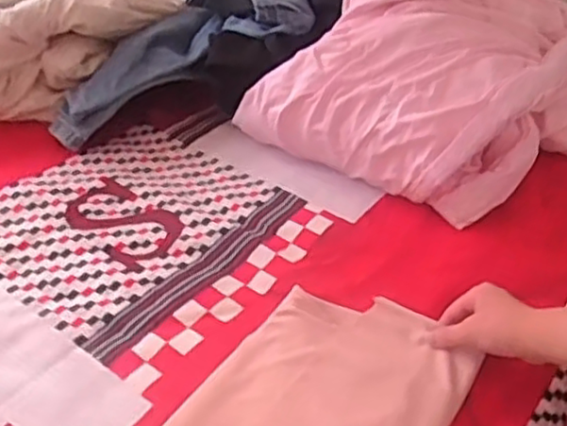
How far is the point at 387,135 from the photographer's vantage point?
79.8 cm

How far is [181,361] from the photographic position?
73.2 centimetres

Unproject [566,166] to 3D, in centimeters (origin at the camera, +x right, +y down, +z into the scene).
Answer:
(38.5, -6.1, 86.4)

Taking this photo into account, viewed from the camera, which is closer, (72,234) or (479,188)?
(479,188)

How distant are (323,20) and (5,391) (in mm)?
580

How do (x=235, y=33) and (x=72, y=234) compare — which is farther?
(x=235, y=33)

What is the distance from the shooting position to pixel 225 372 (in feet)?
2.295

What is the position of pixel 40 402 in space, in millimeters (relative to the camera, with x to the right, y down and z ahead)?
(-218, 174, 717)

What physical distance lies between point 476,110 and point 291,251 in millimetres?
276

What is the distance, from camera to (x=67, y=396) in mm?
721

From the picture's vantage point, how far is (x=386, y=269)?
0.775 m

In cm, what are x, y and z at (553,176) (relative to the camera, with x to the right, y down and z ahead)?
(36.1, -4.7, 85.3)

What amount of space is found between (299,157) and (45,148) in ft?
1.150

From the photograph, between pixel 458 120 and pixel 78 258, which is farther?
pixel 78 258

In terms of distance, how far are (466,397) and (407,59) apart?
402mm

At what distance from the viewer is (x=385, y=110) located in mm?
803

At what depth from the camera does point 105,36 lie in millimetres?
1068

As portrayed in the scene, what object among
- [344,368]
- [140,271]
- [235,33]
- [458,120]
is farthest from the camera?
[235,33]

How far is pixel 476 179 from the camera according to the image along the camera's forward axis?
0.793 metres

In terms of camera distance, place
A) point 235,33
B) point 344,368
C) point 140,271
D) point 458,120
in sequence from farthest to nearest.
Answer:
1. point 235,33
2. point 140,271
3. point 458,120
4. point 344,368

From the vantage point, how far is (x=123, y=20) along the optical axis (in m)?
1.067

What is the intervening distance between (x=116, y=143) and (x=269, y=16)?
0.932ft

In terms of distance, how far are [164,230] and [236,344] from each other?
0.203m
